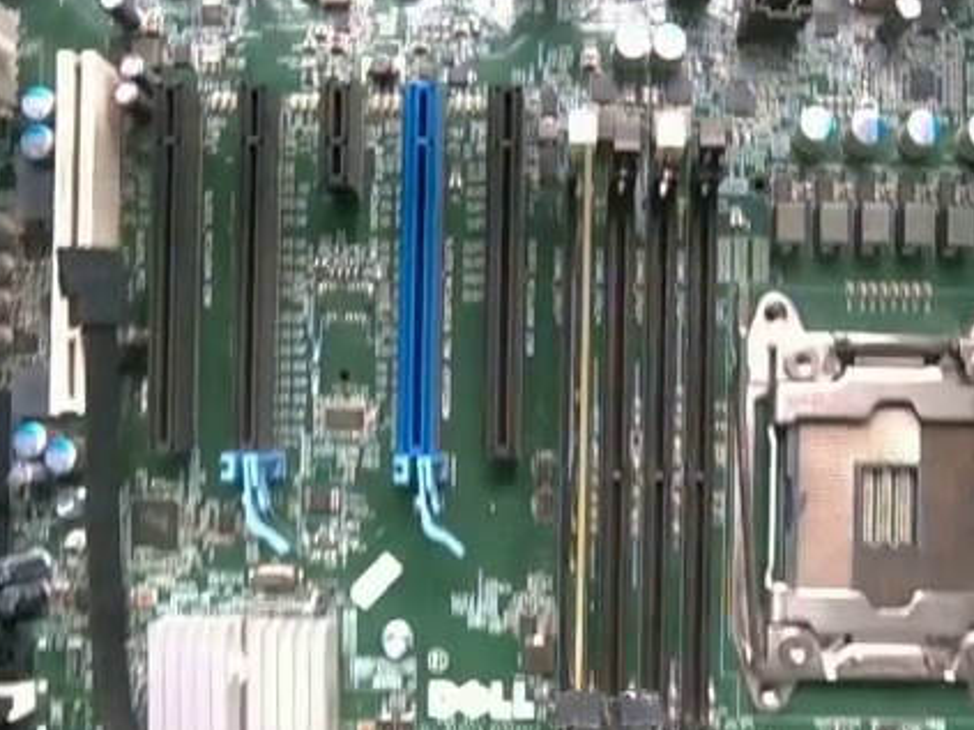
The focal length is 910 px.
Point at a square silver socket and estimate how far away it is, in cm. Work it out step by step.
Position in the image: (892, 498)
Endpoints: (885, 680), (892, 335)
Apparent size = sqrt((892 - 885)^2 + (680 - 335)^2) = 345 px
Physical size: about 8.4 cm
Depth = focal length * physical size / apparent size = 910 * 8.4 / 345 = 22.2 cm
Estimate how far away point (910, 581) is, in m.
0.220
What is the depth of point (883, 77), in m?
0.225
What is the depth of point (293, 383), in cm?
22.5
